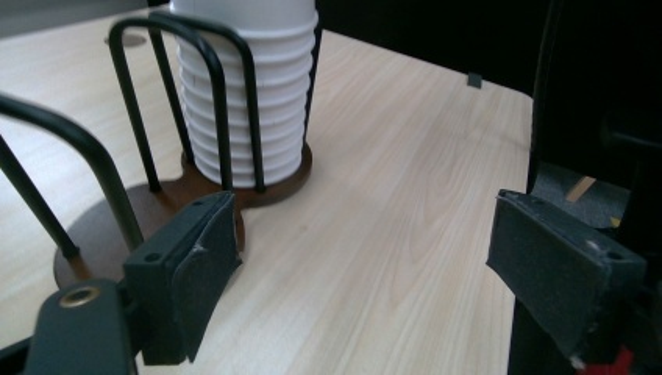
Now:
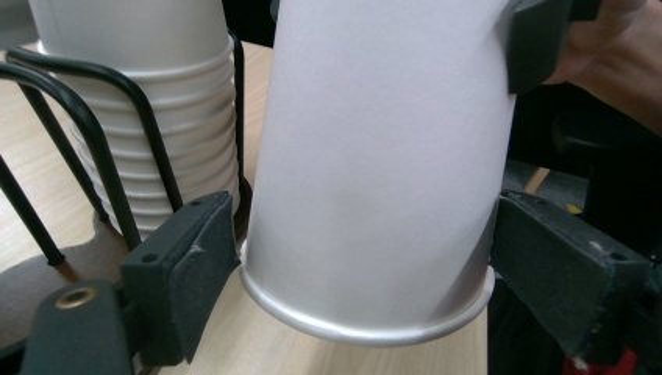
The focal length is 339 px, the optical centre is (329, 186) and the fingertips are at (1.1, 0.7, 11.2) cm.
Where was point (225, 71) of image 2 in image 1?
[309, 40]
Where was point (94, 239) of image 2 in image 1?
[181, 177]
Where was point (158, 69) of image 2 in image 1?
[263, 30]
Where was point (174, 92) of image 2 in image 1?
[271, 52]
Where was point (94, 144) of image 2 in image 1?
[217, 89]
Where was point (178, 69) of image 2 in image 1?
[278, 33]
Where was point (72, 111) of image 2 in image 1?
[206, 58]
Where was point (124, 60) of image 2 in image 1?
[239, 20]
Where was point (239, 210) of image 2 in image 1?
[300, 167]
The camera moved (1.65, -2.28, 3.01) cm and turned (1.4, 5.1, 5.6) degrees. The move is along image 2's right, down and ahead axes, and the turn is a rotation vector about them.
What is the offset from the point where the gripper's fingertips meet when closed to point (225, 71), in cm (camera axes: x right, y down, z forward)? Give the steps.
In image 1: (309, 40)
Lens distortion: small
Without the rotation = (309, 40) rotated by (-1.4, -5.1, -5.6) degrees = (265, 52)
Parallax in x = 265 − 225 = 40 px
Pixels from centre = 265 − 329 = -64 px
Depth = (focal length × move right − pixels from centre × move ahead) / parallax = (339 × 1.65 − (-64) × 3.01) / 40 = (559.35 − (-192.64)) / 40 = 751.99 / 40 = 18.8 cm
Right of the camera = (x − centre x) × depth / focal length = (225 − 329) × 18.8 / 339 = -5.8 cm
Down from the camera = (y − centre y) × depth / focal length = (71 − 186) × 18.8 / 339 = -6.4 cm
Offset = (right, down, depth) − fingertips = (-5.8, -6.4, 18.8) − (1.1, 0.7, 11.2) = (-6.9, -7.1, 7.6) cm
Is that point where the fingertips would close? no
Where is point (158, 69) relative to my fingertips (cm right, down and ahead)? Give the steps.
In image 1: (263, 30)
Lens distortion: small
Without the rotation = (263, 30) rotated by (-1.4, -5.1, -5.6) degrees = (217, 45)
Parallax in x = 217 − 158 = 59 px
Pixels from centre = 217 − 329 = -112 px
Depth = (focal length × move right − pixels from centre × move ahead) / parallax = (339 × 1.65 − (-112) × 3.01) / 59 = (559.35 − (-337.12)) / 59 = 896.47 / 59 = 15.2 cm
Right of the camera = (x − centre x) × depth / focal length = (158 − 329) × 15.2 / 339 = -7.7 cm
Down from the camera = (y − centre y) × depth / focal length = (69 − 186) × 15.2 / 339 = -5.2 cm
Offset = (right, down, depth) − fingertips = (-7.7, -5.2, 15.2) − (1.1, 0.7, 11.2) = (-8.8, -5.9, 4.0) cm
Is that point where the fingertips would close? no
